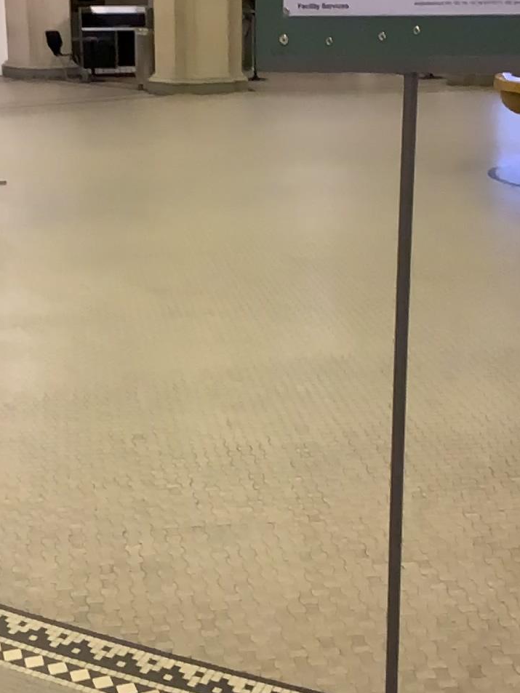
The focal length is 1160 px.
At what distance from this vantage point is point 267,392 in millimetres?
4455

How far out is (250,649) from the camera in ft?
9.26

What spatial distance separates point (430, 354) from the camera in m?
4.93

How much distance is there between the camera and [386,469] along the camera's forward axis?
2.43 m

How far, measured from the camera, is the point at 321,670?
2747mm

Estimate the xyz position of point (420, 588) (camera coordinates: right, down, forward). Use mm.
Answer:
(415, 632, 3089)

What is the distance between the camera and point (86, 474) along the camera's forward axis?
3754 millimetres

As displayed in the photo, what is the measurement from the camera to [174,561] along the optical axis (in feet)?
10.6

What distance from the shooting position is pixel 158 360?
4.78 metres

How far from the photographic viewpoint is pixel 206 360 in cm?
478
